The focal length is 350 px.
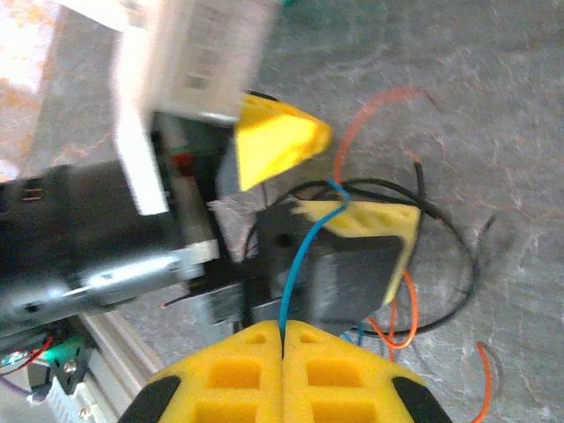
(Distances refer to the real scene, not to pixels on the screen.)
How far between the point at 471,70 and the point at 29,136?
2.290ft

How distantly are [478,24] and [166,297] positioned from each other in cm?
29.6

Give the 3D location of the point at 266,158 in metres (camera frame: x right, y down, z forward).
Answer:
(-0.011, -0.029, 0.196)

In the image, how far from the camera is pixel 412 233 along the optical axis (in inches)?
4.96

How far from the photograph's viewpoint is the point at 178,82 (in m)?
0.09

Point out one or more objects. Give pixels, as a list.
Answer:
- blue cable (294, 265)

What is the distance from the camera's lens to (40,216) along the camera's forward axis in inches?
4.44

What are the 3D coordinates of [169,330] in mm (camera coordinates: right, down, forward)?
(-99, 104, 294)

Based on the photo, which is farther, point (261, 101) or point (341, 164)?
point (341, 164)

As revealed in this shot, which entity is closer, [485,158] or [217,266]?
[217,266]

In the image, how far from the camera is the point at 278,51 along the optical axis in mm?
258

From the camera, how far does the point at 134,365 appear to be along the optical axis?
0.32 metres

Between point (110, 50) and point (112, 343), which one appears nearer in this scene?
point (112, 343)

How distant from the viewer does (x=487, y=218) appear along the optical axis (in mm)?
166

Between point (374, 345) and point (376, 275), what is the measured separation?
94 mm

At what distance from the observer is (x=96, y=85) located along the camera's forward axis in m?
0.43

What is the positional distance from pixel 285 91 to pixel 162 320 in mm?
219

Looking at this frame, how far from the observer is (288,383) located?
62 mm
